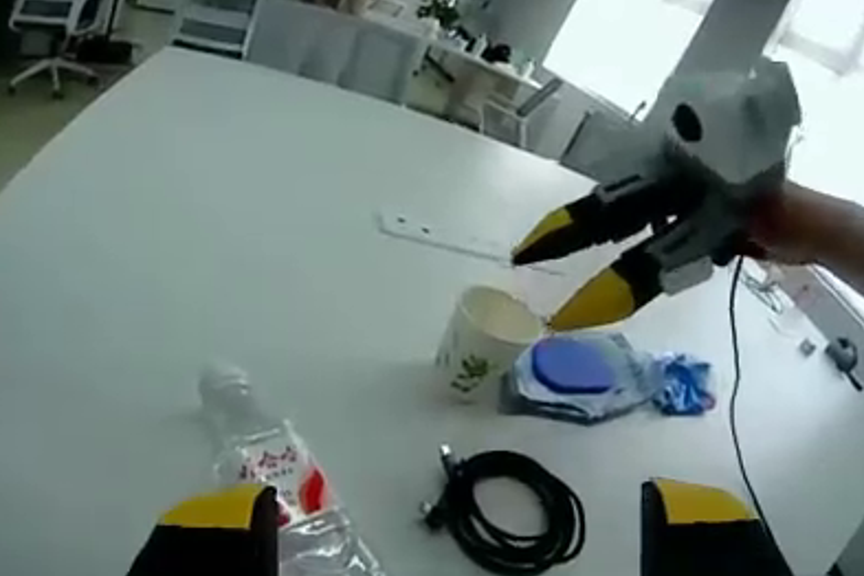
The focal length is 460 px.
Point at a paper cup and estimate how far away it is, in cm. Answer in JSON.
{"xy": [486, 341], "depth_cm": 34.0}
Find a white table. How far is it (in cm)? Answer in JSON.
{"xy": [117, 269], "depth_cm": 31.0}
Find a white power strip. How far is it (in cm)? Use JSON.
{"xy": [442, 231], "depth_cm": 61.7}
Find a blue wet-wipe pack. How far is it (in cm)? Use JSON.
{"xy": [590, 377], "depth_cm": 47.6}
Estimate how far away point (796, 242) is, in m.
0.245
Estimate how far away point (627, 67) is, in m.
3.486
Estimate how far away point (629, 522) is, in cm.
34.6
